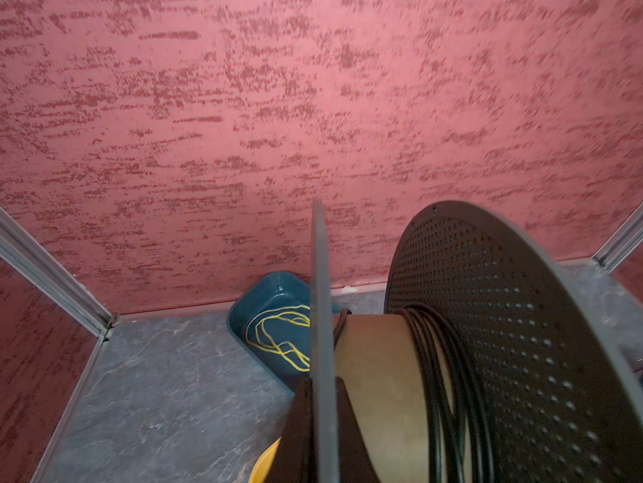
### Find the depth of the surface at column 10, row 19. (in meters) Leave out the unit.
0.276

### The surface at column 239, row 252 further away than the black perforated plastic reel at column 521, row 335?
yes

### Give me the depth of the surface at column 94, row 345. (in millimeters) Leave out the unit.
604

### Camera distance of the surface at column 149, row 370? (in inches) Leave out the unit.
20.6

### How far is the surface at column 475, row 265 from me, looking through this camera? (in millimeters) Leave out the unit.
108

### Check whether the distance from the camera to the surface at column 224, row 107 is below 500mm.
yes

